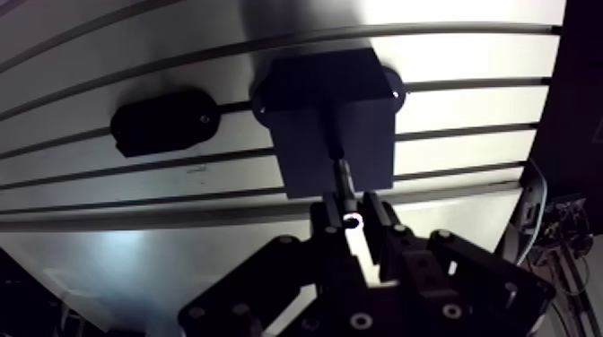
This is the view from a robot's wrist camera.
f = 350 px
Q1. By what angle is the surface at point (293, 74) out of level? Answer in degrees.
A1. 88

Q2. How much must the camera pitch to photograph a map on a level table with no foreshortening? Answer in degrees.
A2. 41

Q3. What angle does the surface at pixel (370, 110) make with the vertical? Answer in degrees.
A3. 89

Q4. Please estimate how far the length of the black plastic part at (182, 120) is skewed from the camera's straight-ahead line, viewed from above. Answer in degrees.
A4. 83

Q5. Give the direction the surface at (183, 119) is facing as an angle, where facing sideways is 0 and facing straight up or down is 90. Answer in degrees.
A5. 70

